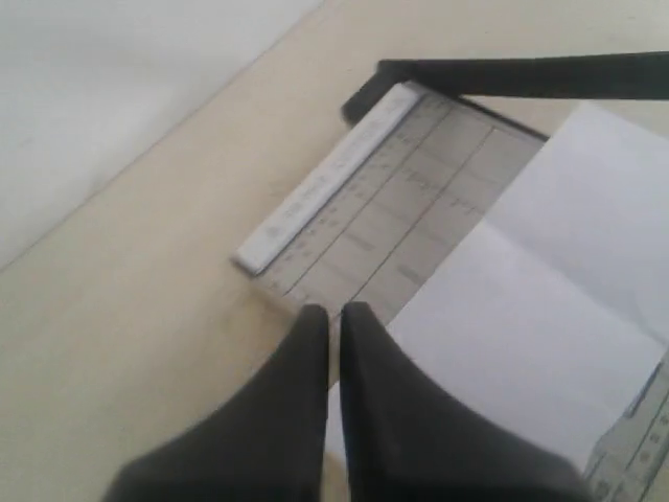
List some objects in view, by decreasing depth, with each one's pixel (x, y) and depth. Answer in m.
1. gray paper cutter: [373, 221]; 0.299 m
2. white paper sheet: [547, 320]; 0.261 m

